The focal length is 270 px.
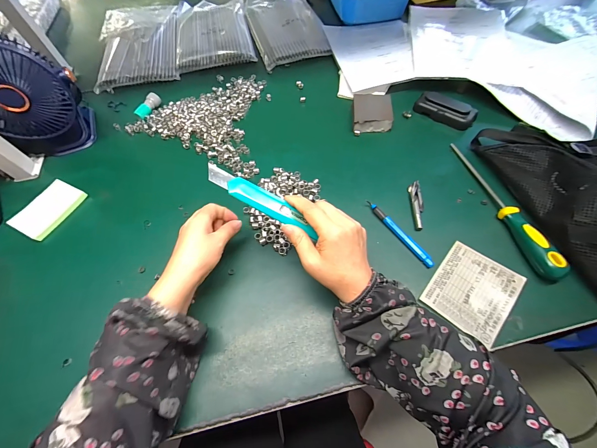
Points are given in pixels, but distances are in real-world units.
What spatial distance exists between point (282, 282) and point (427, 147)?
1.169ft

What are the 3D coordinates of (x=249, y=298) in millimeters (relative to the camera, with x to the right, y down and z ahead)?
(-64, 98, 350)

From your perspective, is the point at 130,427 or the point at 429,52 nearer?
the point at 130,427

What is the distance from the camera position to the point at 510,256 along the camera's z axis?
1.213 feet

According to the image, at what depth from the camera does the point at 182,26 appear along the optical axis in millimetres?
707

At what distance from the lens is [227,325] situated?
33.4 cm

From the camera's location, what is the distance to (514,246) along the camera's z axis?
36.7 centimetres

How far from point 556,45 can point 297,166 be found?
0.654 meters

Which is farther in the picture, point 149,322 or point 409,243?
point 409,243

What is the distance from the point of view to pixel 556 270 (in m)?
0.323

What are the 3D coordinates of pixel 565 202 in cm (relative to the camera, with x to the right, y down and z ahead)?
(35.1, -2.9, 34.9)

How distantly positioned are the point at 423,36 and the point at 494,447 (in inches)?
30.14

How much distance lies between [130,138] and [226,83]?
0.232 m

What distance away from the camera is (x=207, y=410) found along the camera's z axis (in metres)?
0.289

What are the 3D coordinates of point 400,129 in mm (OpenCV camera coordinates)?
(194, -178, 505)

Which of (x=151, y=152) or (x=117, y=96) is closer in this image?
(x=151, y=152)

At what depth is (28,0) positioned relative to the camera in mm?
776

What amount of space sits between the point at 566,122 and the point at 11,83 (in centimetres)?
91.7

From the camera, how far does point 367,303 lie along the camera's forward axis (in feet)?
0.881

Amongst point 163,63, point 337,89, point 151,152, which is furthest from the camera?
point 163,63

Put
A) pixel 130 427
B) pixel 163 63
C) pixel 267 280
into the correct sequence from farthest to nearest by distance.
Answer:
1. pixel 163 63
2. pixel 267 280
3. pixel 130 427

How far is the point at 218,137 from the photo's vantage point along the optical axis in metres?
0.498

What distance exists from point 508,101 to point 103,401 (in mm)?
757
